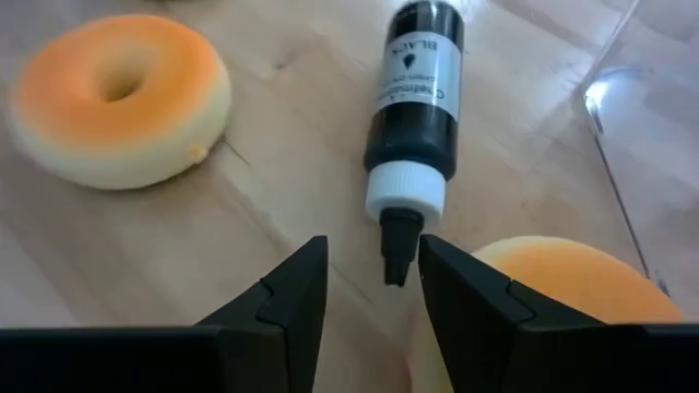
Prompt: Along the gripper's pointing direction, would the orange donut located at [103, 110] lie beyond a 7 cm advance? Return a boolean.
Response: false

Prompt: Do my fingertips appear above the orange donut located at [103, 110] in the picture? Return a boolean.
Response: false

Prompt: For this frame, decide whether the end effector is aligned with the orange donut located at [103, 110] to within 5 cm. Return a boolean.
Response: false

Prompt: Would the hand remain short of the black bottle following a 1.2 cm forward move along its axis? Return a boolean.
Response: true

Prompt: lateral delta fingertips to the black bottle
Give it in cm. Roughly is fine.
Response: 1 cm right

